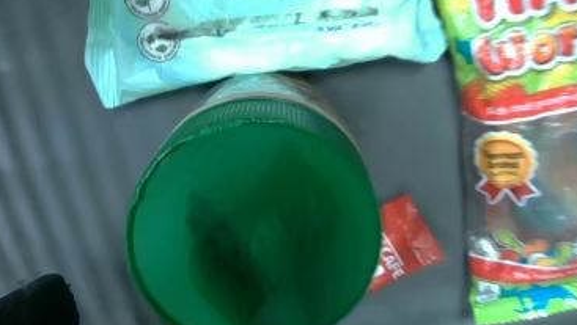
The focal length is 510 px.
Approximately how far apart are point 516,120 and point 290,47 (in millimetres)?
88

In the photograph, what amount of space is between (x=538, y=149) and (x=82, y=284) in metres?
0.195

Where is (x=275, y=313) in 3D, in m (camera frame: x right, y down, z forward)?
(-0.003, 0.036, 0.125)

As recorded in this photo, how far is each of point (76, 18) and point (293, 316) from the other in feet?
0.465

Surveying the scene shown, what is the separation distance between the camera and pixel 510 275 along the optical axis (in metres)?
0.206

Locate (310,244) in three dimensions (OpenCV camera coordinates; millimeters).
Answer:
(5, 19, 121)

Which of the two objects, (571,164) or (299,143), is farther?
(571,164)

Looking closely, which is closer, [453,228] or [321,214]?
[321,214]

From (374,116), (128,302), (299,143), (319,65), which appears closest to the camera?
(299,143)

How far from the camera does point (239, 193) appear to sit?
119 millimetres

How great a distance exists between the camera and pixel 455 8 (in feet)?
0.563

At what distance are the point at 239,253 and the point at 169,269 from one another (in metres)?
0.017

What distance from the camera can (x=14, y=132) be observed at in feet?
0.690

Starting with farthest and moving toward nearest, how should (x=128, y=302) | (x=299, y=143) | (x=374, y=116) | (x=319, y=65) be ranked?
(x=128, y=302) > (x=374, y=116) > (x=319, y=65) > (x=299, y=143)

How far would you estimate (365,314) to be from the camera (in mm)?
227

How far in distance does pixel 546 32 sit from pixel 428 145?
2.50 inches

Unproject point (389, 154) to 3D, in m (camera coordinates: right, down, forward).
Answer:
(0.042, -0.003, 0.209)

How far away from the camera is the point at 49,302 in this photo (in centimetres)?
9.4

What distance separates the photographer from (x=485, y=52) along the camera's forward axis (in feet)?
0.572

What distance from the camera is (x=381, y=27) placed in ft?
0.555

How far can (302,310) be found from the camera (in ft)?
0.409

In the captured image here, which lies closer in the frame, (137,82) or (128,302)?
(137,82)
